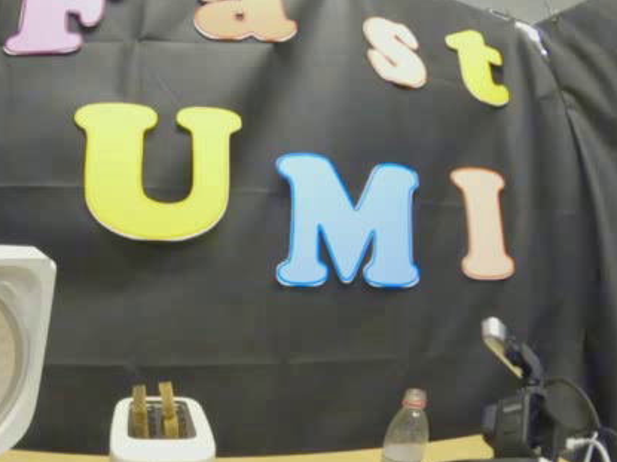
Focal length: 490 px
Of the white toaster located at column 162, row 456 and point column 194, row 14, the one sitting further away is point column 194, row 14.
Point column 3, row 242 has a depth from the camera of 763 mm.
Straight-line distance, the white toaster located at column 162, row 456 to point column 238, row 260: 515 mm.
